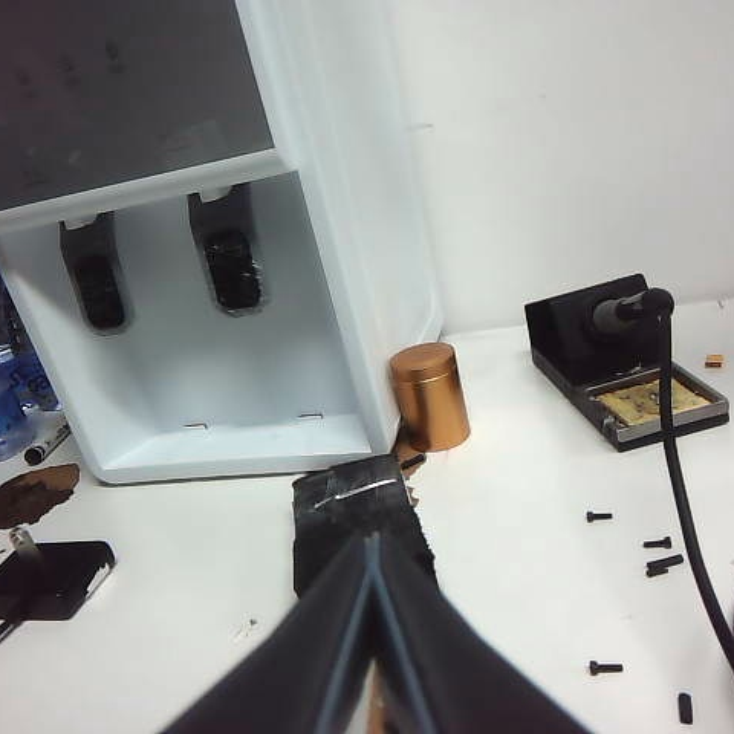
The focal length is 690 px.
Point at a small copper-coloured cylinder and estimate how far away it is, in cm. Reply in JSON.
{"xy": [430, 396], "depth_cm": 46.1}
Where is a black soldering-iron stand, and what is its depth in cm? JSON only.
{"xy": [626, 373], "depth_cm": 48.6}
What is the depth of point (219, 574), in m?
0.41
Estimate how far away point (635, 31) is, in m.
0.53
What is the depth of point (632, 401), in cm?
45.3
